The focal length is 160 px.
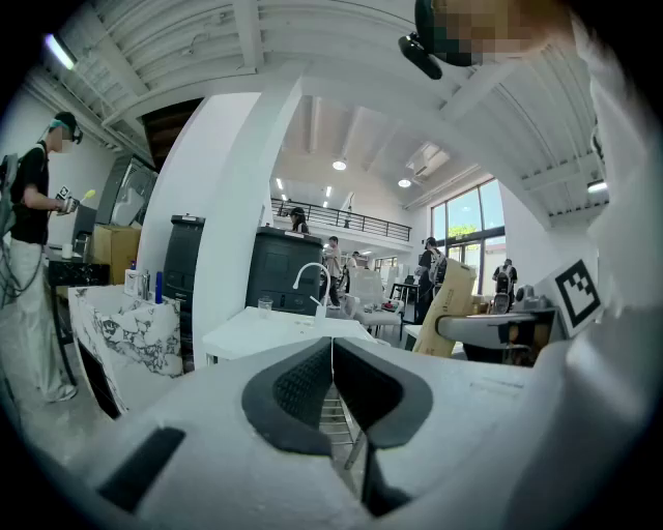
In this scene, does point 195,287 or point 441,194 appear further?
point 441,194

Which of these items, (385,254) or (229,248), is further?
(385,254)

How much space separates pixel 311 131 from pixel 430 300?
5.893 meters

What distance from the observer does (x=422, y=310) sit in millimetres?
2288

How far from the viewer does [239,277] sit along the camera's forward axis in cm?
80.4

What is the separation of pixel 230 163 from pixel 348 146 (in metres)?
5.662

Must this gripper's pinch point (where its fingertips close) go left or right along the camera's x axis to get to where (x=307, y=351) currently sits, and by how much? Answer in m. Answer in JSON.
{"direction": "left", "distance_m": 0.022}

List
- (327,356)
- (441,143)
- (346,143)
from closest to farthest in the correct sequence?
(327,356)
(441,143)
(346,143)

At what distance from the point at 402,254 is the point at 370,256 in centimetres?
151.5

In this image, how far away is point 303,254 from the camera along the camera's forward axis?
110.4 centimetres

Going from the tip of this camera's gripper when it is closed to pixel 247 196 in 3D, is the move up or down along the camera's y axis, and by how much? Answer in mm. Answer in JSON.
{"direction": "up", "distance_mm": 391}

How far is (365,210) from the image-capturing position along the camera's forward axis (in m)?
6.375

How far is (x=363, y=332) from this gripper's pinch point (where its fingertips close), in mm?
799

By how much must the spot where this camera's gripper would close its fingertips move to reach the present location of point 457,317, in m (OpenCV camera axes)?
(0.135, 0.010, 0.033)

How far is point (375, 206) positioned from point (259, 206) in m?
6.332

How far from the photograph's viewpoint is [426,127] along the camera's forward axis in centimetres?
331.3

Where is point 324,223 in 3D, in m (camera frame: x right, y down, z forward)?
(-0.255, -1.555, 6.262)

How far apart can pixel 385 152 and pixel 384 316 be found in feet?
18.656

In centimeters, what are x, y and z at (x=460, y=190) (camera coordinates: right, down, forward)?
(455.3, -247.6, 431.4)

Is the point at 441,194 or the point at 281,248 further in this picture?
the point at 441,194

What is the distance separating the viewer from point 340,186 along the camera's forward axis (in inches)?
237.08

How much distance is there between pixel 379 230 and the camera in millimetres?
6578

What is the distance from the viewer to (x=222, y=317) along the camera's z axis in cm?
68.0

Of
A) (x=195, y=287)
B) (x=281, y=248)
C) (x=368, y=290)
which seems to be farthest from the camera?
(x=368, y=290)

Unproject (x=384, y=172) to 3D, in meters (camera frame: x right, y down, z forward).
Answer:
(2.219, -3.673, 5.776)

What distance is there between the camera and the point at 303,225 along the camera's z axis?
1.979 meters

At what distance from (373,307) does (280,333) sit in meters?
1.183
